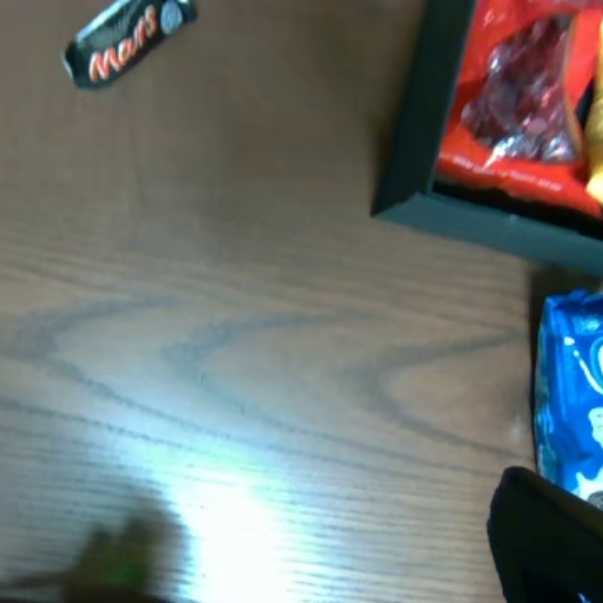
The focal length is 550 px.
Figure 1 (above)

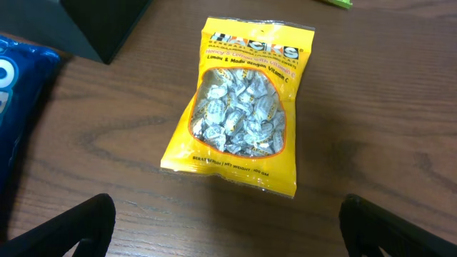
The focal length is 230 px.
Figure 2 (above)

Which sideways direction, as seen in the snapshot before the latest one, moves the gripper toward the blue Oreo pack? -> right
